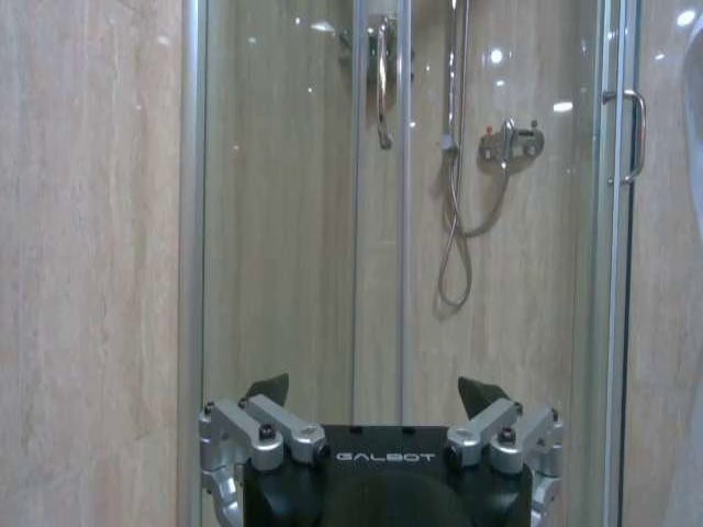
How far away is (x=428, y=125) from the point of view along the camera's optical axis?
4.362 ft

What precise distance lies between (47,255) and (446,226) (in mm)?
1099

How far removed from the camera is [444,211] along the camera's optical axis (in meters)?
1.301

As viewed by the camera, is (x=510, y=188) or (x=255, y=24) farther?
(x=510, y=188)

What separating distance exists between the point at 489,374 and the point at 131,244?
1.086 meters

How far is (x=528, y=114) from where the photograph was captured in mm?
1199

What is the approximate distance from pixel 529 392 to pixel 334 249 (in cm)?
88.8

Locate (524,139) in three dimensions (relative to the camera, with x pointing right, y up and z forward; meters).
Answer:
(0.560, 0.308, 1.198)

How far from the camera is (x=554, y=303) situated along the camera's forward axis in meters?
1.160

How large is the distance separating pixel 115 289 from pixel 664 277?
138.8 centimetres

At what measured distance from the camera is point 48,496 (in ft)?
1.735

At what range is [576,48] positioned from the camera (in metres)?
1.156

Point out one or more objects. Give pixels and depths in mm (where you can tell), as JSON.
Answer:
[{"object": "shower hose", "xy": [455, 208], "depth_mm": 1280}, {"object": "glass door", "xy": [495, 220]}]

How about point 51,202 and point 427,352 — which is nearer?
point 51,202

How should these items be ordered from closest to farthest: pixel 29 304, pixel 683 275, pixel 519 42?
pixel 29 304, pixel 683 275, pixel 519 42

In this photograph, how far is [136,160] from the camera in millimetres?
634

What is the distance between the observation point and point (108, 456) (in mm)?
596

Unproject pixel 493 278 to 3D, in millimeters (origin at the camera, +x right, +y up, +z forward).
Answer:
(472, -39, 1233)
